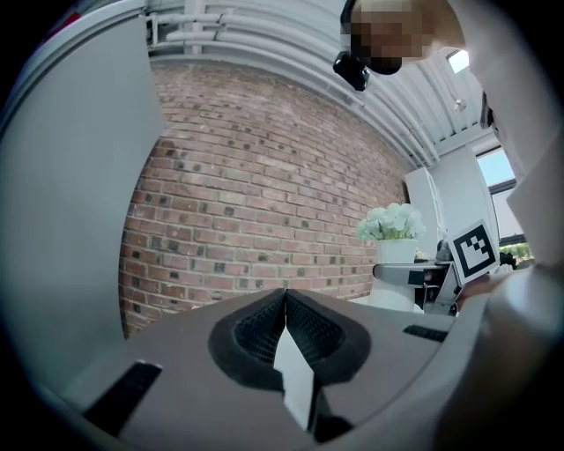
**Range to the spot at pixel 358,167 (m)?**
0.908 meters

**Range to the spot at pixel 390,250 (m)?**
0.183 meters

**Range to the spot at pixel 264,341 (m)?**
0.073 meters

